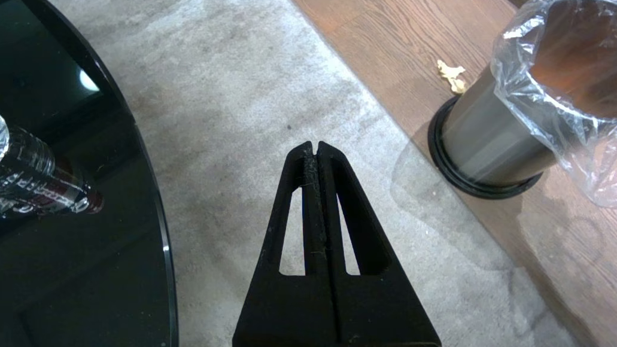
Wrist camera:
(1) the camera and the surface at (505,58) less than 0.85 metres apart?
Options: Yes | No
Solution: Yes
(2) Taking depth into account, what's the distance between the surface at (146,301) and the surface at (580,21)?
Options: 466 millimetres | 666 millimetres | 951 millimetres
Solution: 666 millimetres
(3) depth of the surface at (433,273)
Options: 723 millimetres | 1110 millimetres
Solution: 723 millimetres
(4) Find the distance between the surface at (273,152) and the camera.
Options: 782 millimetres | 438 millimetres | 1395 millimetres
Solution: 782 millimetres
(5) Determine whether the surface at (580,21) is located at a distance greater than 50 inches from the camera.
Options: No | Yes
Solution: No
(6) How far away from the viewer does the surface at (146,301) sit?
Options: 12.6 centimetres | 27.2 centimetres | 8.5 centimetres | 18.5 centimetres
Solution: 27.2 centimetres
